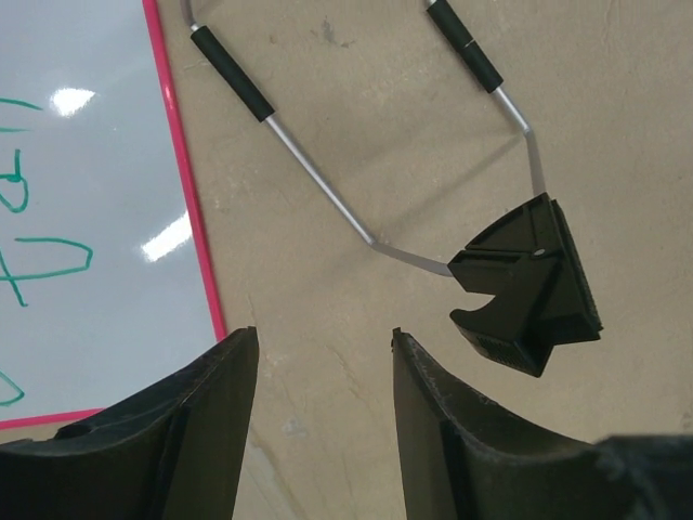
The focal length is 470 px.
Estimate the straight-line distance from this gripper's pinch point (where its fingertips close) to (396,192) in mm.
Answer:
133

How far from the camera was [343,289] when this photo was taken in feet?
0.901

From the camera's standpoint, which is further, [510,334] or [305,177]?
[305,177]

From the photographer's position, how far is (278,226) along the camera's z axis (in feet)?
0.859

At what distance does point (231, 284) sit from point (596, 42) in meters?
0.238

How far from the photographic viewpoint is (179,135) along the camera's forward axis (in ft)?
0.801

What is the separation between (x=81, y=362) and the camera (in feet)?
0.911

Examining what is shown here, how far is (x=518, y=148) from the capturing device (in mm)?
257

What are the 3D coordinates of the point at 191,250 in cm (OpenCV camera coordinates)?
(-8.8, -0.5, 26.2)

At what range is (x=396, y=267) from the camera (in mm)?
272

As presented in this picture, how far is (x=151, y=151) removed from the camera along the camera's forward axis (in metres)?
0.246

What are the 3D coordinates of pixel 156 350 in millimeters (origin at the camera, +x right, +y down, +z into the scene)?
(-114, 54, 278)

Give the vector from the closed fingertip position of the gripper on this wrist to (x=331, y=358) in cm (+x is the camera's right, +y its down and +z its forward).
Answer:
(-0.1, 3.5, 13.9)

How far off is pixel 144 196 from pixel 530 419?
0.906 ft

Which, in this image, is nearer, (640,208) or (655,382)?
(640,208)

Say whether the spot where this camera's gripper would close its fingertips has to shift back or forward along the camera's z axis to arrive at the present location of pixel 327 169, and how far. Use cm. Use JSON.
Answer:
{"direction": "forward", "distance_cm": 10.7}

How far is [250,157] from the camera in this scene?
251 millimetres

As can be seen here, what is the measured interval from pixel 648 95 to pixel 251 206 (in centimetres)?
22.5

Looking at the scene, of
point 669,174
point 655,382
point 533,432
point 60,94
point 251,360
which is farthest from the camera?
point 655,382

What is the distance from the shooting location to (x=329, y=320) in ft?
0.918

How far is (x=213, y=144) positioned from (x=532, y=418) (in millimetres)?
263

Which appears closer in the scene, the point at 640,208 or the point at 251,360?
the point at 251,360

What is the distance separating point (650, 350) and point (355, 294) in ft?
0.640

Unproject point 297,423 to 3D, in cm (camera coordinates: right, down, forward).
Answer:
(-3.2, 10.5, 29.9)

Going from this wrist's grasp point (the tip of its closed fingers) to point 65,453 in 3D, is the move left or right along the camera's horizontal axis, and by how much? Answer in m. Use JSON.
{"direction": "left", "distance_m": 0.023}

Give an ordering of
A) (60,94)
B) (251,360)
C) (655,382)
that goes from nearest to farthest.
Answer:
(251,360), (60,94), (655,382)

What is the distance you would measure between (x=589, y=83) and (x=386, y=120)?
0.112 m
